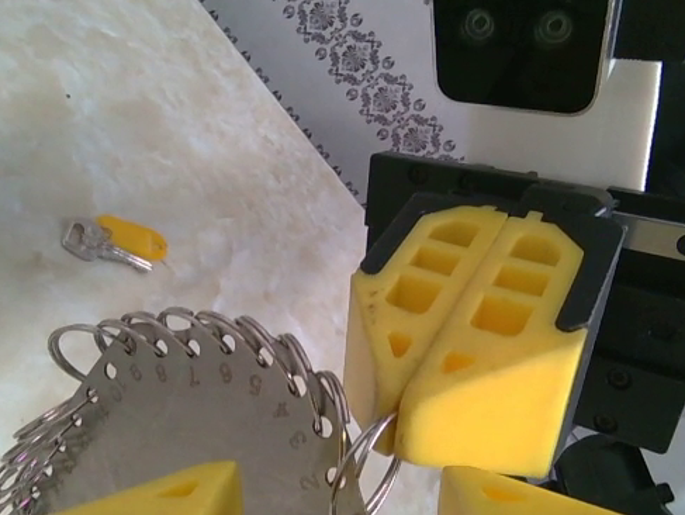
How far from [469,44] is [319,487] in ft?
0.369

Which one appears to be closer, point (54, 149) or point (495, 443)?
point (495, 443)

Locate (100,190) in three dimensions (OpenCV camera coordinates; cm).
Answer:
(-14.9, -4.1, 34.1)

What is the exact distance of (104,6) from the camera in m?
0.452

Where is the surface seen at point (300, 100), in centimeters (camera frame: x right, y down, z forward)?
(-5.3, -19.5, 70.2)

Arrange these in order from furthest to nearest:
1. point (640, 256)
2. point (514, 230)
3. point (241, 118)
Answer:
point (241, 118) > point (640, 256) > point (514, 230)

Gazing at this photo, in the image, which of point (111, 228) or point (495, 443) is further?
point (111, 228)

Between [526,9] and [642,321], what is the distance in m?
0.086

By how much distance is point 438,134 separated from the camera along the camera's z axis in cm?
67.3

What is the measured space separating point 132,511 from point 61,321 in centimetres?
23.0

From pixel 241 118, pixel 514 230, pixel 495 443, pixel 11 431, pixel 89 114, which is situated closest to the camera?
pixel 495 443

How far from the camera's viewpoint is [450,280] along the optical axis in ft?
0.395

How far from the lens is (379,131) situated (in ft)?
2.267

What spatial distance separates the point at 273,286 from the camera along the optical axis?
1.395ft

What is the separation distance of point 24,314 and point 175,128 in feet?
0.719

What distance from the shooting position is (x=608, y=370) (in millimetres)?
153

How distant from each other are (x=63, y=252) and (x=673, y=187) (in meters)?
0.285

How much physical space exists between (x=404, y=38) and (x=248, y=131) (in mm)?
237

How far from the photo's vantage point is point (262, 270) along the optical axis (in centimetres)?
42.4

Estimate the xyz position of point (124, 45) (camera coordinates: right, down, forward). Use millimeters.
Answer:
(-173, -168, 444)

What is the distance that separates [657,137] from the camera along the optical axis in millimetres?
197

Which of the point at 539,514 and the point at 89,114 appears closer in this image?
the point at 539,514

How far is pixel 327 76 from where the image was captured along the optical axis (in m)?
0.682
